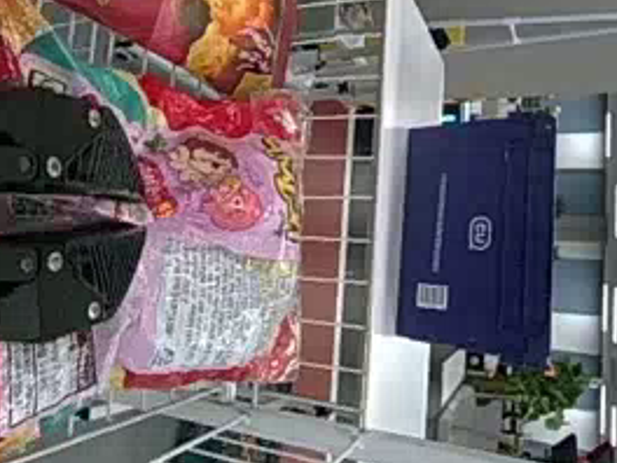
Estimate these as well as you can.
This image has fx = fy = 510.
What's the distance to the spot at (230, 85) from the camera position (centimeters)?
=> 29.1cm
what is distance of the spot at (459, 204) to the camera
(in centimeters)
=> 113.4cm
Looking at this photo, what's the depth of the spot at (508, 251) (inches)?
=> 42.1in
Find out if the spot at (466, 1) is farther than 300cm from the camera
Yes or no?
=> no
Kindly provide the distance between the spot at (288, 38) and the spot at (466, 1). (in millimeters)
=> 1966mm
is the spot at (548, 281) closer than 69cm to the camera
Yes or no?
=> no
